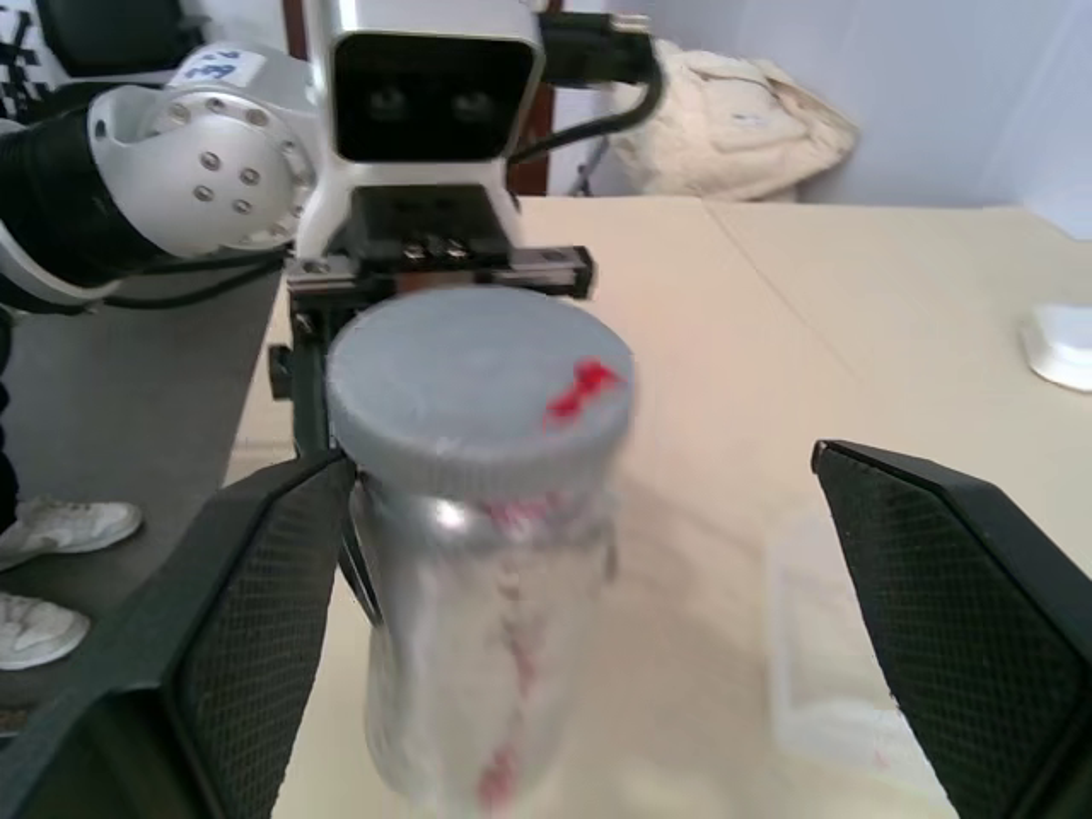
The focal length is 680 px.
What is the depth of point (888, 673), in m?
0.08
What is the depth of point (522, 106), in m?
0.15
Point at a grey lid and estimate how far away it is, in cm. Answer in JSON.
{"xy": [449, 383], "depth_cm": 9.5}
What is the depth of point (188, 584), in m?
0.06
